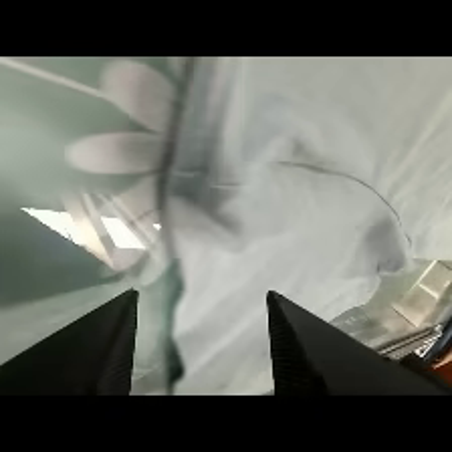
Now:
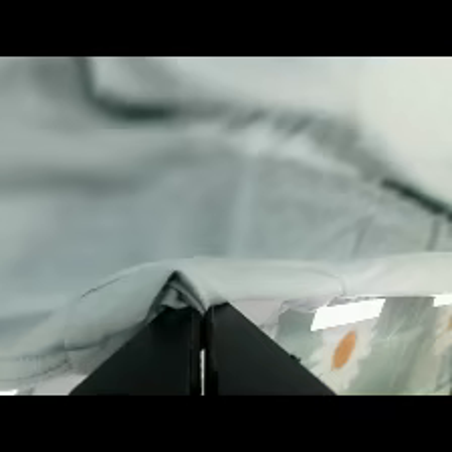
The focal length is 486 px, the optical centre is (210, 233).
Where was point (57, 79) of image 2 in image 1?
out of view
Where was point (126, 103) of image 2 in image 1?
out of view
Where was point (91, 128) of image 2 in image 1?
out of view
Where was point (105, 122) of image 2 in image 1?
out of view
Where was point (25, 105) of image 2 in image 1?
out of view
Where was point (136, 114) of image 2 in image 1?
out of view
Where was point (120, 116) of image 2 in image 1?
out of view
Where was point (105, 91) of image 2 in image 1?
out of view
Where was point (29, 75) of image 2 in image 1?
out of view
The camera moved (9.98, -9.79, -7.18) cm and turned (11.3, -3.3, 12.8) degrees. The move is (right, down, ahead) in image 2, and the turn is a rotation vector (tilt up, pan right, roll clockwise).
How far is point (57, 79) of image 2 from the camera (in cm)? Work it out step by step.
Match in image 1: out of view, so can't triangulate
Estimated depth: about 18.7 cm
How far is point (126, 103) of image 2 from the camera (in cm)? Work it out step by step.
Match in image 1: out of view, so can't triangulate
Estimated depth: about 21.1 cm
